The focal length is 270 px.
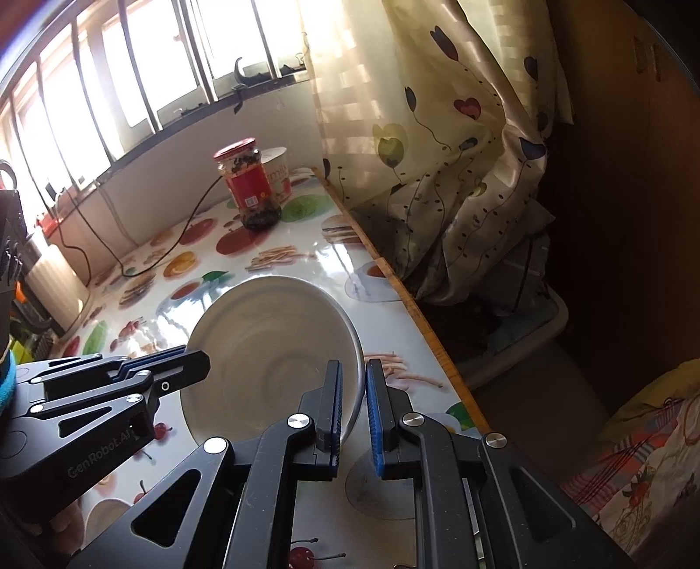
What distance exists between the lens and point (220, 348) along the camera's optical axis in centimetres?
15.6

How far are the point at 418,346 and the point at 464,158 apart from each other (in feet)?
1.155

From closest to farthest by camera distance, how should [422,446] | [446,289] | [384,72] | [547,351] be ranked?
1. [422,446]
2. [384,72]
3. [446,289]
4. [547,351]

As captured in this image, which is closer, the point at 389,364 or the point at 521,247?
the point at 389,364

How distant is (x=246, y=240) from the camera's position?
1.239ft

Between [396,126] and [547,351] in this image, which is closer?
[396,126]

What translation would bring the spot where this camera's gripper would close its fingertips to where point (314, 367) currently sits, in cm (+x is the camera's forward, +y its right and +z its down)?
(3.0, -2.2, 0.6)

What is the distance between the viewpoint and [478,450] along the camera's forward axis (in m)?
0.065

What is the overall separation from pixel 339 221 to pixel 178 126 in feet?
1.441

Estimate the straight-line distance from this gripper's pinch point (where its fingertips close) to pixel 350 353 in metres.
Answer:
0.009

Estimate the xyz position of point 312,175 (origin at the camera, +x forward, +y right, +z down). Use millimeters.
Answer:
(514, -77, -252)

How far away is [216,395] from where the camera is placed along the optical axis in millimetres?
146

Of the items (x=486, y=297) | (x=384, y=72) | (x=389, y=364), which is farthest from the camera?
(x=486, y=297)

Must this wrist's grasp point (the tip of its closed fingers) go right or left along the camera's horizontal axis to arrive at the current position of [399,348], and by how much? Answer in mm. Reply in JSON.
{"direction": "right", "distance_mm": 37}

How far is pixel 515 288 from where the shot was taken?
48.1cm

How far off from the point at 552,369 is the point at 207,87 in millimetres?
1218

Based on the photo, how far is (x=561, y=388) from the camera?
627mm

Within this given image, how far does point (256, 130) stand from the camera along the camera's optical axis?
46.6 centimetres

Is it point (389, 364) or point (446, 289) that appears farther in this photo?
point (446, 289)

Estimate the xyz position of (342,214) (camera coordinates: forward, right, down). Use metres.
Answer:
(0.364, -0.010, -0.116)

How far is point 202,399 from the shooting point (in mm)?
139

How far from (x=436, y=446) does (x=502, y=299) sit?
523 mm

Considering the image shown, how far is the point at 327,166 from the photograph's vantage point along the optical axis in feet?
1.565

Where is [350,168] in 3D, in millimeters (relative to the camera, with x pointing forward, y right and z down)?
(448, 1, -233)

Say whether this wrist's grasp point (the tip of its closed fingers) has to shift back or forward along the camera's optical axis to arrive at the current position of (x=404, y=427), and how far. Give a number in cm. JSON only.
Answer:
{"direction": "back", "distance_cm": 5.4}

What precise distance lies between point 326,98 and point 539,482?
0.526 meters

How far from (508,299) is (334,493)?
19.94 inches
